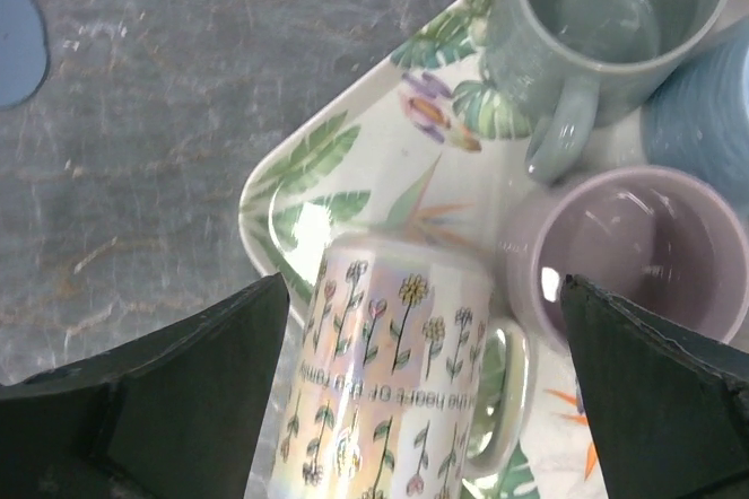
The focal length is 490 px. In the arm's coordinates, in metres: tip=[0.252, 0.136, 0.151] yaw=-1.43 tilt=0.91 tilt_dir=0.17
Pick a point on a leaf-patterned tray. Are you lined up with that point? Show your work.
Leaf-patterned tray: pixel (401, 160)
Going straight down, the gripper lands at: (429, 273)
Offset right in the image ~ -0.019 m
Offset up in the image ~ 0.061 m
Image right, in the arm's axes = (cos(yaw), sin(yaw)) = (cos(-1.43), sin(-1.43)) = (0.140, -0.990)
Image up, in the arm's axes = (-sin(yaw), cos(yaw)) = (0.990, 0.140)
Move = offset right * image right + offset up * image up = -0.019 * (0.140, -0.990) + 0.061 * (0.990, 0.140) = (0.058, 0.027) m
Goal = tip + move = (0.252, 0.136) + (0.058, 0.027) = (0.310, 0.163) m
Distance to move = sqrt(0.058**2 + 0.027**2) = 0.064 m
Lined up (within 0.02 m)? 0.064 >= 0.02, so no
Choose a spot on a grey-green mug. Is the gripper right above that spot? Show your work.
Grey-green mug: pixel (598, 24)
Going straight down, the gripper lands at: (429, 273)
Offset right in the image ~ 0.093 m
Offset up in the image ~ 0.136 m
Image right, in the arm's axes = (cos(yaw), sin(yaw)) = (cos(-1.43), sin(-1.43)) = (0.140, -0.990)
Image up, in the arm's axes = (-sin(yaw), cos(yaw)) = (0.990, 0.140)
Move = offset right * image right + offset up * image up = 0.093 * (0.140, -0.990) + 0.136 * (0.990, 0.140) = (0.148, -0.073) m
Goal = tip + move = (0.252, 0.136) + (0.148, -0.073) = (0.400, 0.063) m
Distance to move = sqrt(0.148**2 + (-0.073)**2) = 0.165 m
Lined up (within 0.02 m)? 0.165 >= 0.02, so no
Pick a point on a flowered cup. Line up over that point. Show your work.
Flowered cup: pixel (401, 326)
Going straight down, the gripper lands at: (429, 273)
Offset right in the image ~ -0.011 m
Offset up in the image ~ -0.022 m
Image right, in the arm's axes = (cos(yaw), sin(yaw)) = (cos(-1.43), sin(-1.43)) = (0.140, -0.990)
Image up, in the arm's axes = (-sin(yaw), cos(yaw)) = (0.990, 0.140)
Move = offset right * image right + offset up * image up = -0.011 * (0.140, -0.990) + (-0.022) * (0.990, 0.140) = (-0.023, 0.008) m
Goal = tip + move = (0.252, 0.136) + (-0.023, 0.008) = (0.229, 0.144) m
Distance to move = sqrt((-0.023)**2 + 0.008**2) = 0.024 m
Lined up to begin with (within 0.02 m)? 0.024 >= 0.02, so no
